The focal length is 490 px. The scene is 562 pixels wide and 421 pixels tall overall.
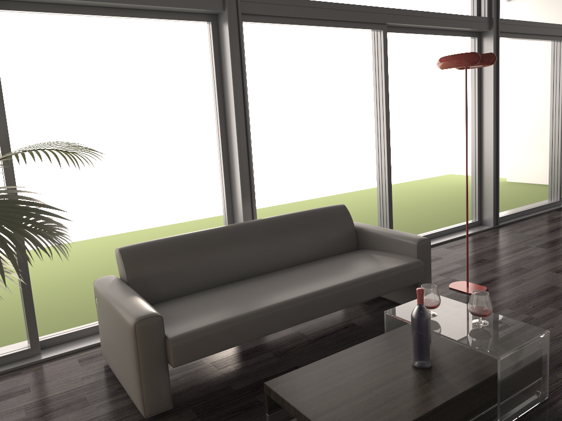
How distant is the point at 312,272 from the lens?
317 centimetres

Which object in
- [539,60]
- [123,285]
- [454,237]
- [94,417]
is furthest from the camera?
[539,60]

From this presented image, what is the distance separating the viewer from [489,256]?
4590 millimetres

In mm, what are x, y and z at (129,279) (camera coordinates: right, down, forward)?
(-889, 516, 2860)

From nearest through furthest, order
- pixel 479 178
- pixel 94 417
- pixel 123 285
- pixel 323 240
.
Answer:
pixel 94 417 < pixel 123 285 < pixel 323 240 < pixel 479 178

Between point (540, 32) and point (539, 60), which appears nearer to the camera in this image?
point (540, 32)

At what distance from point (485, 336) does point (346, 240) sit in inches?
61.4

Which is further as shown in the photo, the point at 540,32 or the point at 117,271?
the point at 540,32

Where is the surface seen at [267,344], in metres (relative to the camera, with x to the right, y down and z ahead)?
(-0.09, 0.98, 3.10)

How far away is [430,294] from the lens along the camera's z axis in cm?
249

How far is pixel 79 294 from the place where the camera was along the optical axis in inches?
169

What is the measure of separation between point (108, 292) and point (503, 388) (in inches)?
79.5

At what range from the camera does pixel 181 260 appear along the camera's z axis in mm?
3037

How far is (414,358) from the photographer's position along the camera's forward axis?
2.22 m

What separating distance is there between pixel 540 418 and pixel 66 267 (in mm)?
4535

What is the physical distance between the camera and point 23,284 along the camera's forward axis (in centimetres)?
303

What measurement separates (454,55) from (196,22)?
6.24 ft

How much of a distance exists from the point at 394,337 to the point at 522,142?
23.9ft

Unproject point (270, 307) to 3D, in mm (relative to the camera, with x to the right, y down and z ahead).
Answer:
(-58, 628, 2626)

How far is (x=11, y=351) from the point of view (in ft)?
10.0

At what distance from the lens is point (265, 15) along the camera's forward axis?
150 inches

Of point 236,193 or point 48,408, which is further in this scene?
point 236,193

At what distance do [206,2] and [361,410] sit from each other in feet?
9.33
